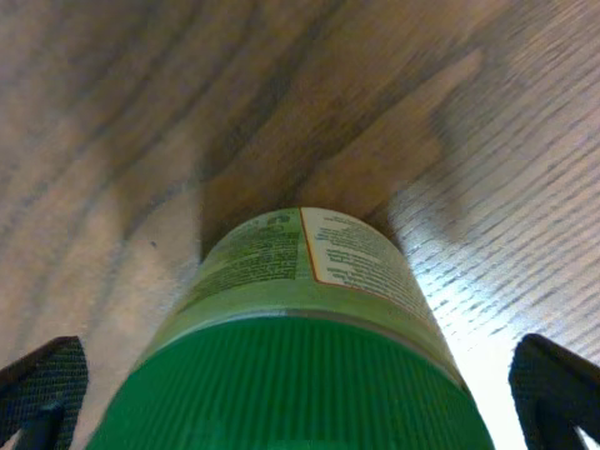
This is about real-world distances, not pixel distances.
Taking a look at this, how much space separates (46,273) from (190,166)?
0.061 meters

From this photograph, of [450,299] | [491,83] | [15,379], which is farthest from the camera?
[450,299]

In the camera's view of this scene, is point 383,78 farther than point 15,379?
Yes

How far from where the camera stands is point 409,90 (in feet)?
0.347

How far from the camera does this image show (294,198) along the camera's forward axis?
0.117 metres

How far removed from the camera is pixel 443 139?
0.109m

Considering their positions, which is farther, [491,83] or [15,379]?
[491,83]

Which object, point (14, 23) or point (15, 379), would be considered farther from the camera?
point (14, 23)

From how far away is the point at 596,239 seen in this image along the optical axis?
0.116 metres

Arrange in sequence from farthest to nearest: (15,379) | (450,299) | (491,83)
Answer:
(450,299)
(491,83)
(15,379)

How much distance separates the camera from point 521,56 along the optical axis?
10.2cm

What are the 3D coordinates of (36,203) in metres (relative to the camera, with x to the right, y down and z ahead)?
(-0.080, -0.007, 0.122)

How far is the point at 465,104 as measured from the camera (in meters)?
0.106

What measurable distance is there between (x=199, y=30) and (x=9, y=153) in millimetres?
67

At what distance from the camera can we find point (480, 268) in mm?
120

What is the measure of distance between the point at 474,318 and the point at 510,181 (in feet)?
0.143

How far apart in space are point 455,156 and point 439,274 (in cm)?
3.5

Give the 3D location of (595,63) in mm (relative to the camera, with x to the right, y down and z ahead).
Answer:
(75, -41, 101)

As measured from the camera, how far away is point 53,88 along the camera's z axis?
0.365ft

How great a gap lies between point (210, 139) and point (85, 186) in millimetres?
41

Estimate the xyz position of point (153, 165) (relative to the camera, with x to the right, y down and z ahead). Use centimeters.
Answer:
(-4.2, -1.7, 11.6)

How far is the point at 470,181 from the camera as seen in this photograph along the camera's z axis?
112 millimetres

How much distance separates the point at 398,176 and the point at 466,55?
3.5cm
